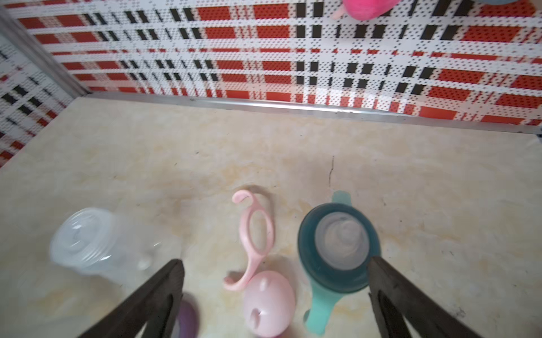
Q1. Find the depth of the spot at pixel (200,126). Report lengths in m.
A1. approx. 0.462 meters

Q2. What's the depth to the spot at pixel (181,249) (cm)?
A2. approx. 31.0 centimeters

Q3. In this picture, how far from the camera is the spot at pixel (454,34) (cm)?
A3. approx. 32.2 centimeters

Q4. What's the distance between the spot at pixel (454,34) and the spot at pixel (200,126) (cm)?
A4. approx. 51.9 centimeters

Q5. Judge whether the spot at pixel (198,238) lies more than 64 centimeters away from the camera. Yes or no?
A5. no

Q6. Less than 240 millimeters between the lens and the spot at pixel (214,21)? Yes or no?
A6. no

